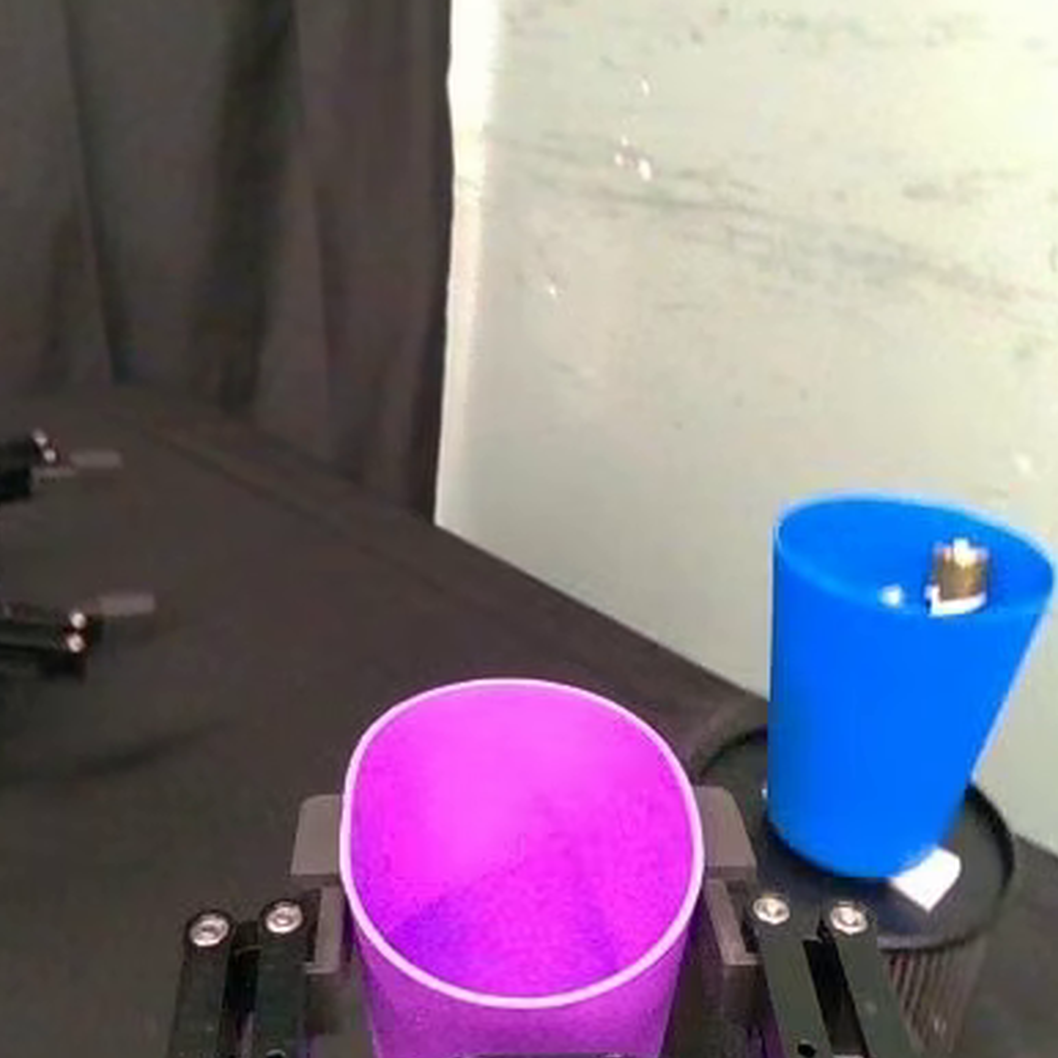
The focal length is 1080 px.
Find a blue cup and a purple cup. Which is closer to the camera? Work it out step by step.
Blue cup: pixel (886, 689), depth ≈ 23.7 cm
Purple cup: pixel (522, 818), depth ≈ 17.1 cm
Depths: 17.1 < 23.7
Closer to the camera: purple cup
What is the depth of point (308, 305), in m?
0.951
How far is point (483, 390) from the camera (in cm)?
103.3
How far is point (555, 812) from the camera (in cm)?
16.9
